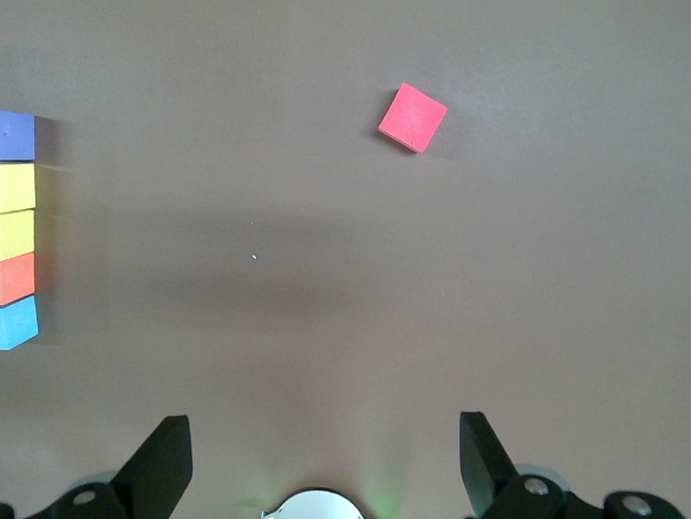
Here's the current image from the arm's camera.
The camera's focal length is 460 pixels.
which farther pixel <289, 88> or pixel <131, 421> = pixel <131, 421>
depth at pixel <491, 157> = 23.3 inches
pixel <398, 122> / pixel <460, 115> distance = 3.9 inches
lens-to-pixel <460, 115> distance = 22.9 inches
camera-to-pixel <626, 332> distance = 25.1 inches
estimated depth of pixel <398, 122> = 21.1 inches
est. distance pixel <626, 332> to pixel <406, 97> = 17.9 inches
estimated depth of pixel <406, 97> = 20.8 inches
